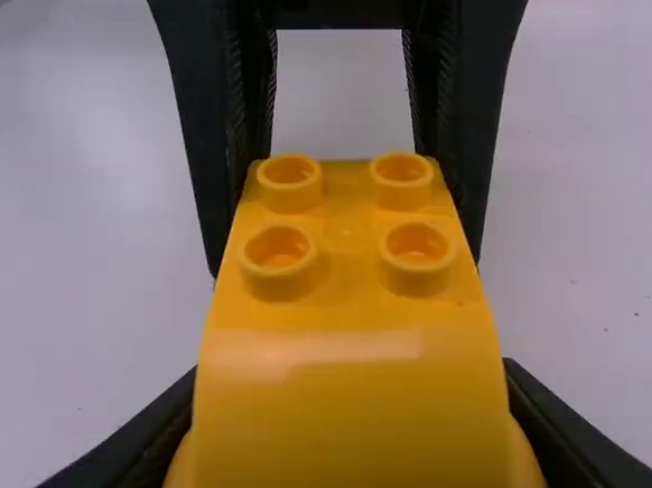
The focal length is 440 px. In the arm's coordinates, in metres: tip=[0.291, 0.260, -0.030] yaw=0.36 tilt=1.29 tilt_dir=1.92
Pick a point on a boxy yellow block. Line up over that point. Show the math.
Boxy yellow block: pixel (350, 371)
Going straight down, the gripper lands at: (363, 385)
Offset right in the image ~ -0.002 m
Offset up in the image ~ -0.024 m, ignoring height (the point only appears above the landing spot because of the viewpoint)
Image right, in the arm's axes = (cos(yaw), sin(yaw)) = (cos(0.36), sin(0.36)) = (0.936, 0.352)
Image up, in the arm's axes = (-sin(yaw), cos(yaw)) = (-0.352, 0.936)
Move = offset right * image right + offset up * image up = -0.002 * (0.936, 0.352) + (-0.024) * (-0.352, 0.936) = (0.007, -0.023) m
New position = tip + move = (0.291, 0.260) + (0.007, -0.023) = (0.298, 0.237) m
Distance to move = sqrt(0.007**2 + (-0.023)**2) = 0.024 m
Already lined up (within 0.02 m)? 0.024 >= 0.02, so no
